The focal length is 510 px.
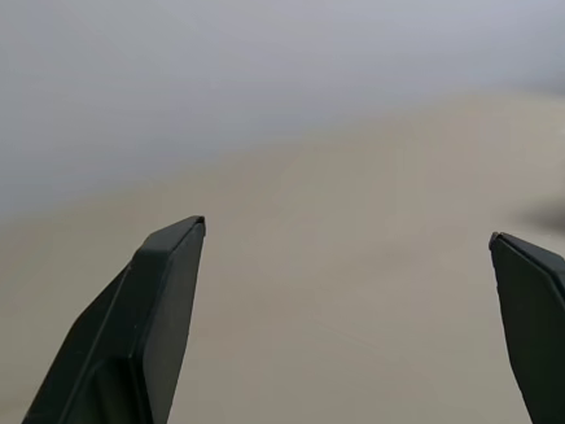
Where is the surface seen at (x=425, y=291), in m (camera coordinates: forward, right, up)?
(0.410, 0.116, -0.064)

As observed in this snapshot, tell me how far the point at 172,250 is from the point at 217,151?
2.413 feet

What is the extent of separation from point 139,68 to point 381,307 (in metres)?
0.54

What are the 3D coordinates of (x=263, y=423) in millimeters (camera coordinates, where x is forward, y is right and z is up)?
(315, -11, -131)

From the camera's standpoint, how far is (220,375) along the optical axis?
1.206ft

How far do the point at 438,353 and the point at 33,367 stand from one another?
0.33 metres

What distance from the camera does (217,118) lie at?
0.81 metres

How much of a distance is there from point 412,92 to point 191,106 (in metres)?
0.39

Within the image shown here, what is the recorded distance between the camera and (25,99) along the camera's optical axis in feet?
2.39

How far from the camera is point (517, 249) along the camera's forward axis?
4.35 inches

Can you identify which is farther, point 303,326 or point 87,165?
point 87,165

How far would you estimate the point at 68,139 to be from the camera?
0.76 meters

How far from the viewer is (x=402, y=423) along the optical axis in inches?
11.45

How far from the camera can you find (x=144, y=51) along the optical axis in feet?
2.48

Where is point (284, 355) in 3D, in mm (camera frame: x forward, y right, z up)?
(372, 2, -105)

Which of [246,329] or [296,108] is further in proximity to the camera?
[296,108]

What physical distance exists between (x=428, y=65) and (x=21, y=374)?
2.548ft

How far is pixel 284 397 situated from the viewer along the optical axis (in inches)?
13.07

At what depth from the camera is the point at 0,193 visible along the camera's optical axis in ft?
2.46

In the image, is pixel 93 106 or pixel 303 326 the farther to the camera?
pixel 93 106
